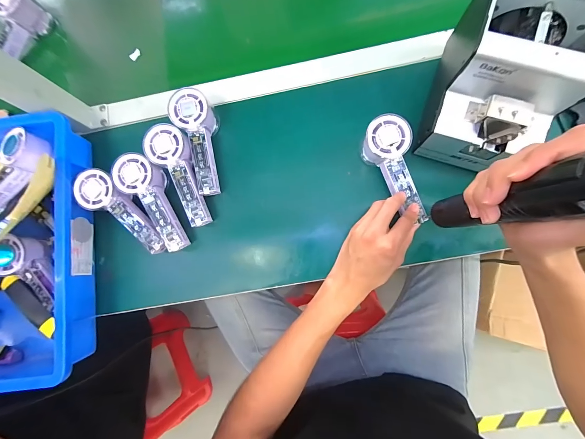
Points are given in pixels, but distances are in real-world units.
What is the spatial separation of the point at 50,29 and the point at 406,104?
26.15 inches

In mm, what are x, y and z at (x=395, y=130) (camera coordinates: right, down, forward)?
(133, -114, 355)

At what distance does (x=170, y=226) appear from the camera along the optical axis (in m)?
0.39

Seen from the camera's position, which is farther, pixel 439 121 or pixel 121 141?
pixel 121 141

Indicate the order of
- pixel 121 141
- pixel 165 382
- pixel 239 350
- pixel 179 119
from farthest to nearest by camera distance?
pixel 165 382
pixel 239 350
pixel 121 141
pixel 179 119

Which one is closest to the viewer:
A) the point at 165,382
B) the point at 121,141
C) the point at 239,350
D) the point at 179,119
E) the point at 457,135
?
the point at 457,135

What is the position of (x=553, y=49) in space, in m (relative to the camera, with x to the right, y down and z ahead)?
(0.250, -0.162, 0.263)

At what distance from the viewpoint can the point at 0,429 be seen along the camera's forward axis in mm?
381

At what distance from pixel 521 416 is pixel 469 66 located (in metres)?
1.36

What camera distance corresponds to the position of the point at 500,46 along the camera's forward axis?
10.59 inches

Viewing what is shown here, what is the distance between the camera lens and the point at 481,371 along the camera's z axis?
3.524ft

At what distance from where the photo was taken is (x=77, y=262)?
1.308 feet

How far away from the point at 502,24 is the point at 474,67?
0.364 feet

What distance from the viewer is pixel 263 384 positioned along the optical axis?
0.36 m

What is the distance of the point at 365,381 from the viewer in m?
0.44

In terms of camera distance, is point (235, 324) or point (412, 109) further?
point (235, 324)

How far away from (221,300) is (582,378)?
0.56m

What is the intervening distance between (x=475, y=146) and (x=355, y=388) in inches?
14.77

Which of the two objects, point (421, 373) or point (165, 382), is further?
point (165, 382)

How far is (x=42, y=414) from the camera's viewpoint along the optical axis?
43.6 cm

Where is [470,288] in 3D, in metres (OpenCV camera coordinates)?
(0.359, 0.140, 0.556)

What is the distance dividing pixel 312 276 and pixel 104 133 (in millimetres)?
422

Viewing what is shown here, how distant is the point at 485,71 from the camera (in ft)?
0.95
